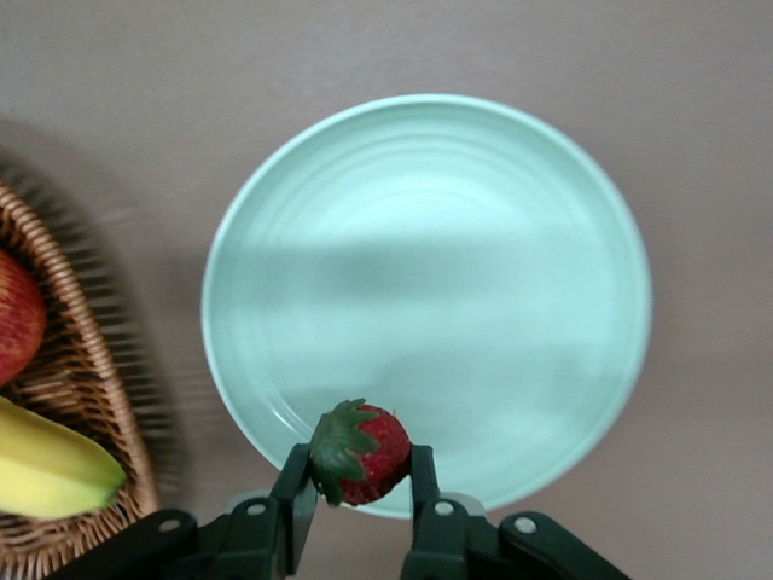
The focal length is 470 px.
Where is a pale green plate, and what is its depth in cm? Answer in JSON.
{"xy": [423, 279], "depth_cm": 22.6}
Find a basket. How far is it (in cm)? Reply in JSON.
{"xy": [73, 388], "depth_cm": 23.2}
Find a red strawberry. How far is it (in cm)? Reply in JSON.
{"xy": [366, 452], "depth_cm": 14.0}
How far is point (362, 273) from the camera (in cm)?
22.4
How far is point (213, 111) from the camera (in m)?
0.209
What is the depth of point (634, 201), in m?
0.220
